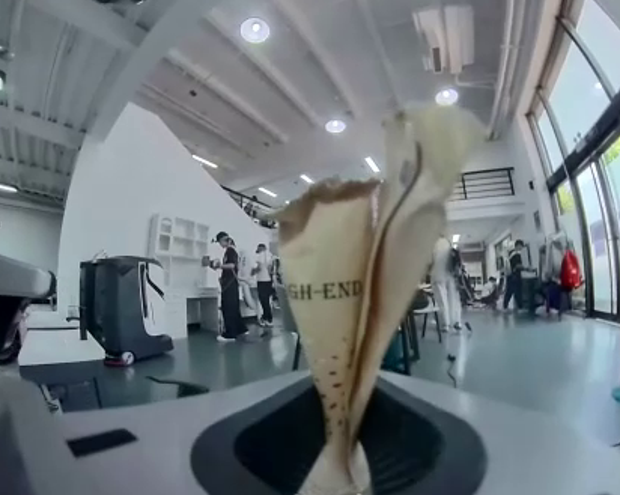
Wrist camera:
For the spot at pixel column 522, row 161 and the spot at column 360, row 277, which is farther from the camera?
the spot at pixel column 522, row 161
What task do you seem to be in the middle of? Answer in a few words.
Possibly handling a crumpled wrapper
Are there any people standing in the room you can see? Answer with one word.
Yes
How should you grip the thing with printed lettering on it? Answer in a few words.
Gently, without tearing it
